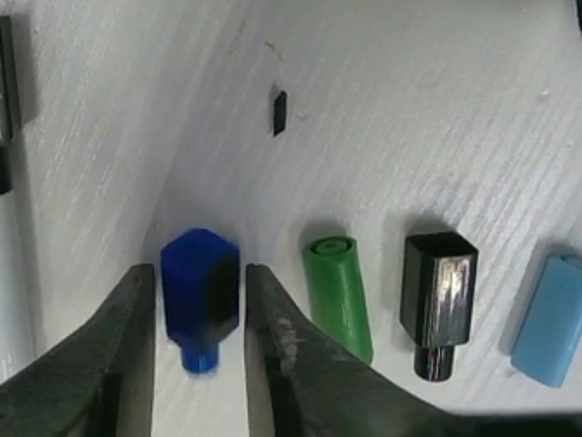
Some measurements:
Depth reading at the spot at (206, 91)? About 13.6 centimetres
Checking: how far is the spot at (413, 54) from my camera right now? About 14.3 centimetres
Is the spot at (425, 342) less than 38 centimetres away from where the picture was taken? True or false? True
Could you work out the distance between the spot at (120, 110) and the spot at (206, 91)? About 1.8 centimetres
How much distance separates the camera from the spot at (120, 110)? About 13.3 centimetres
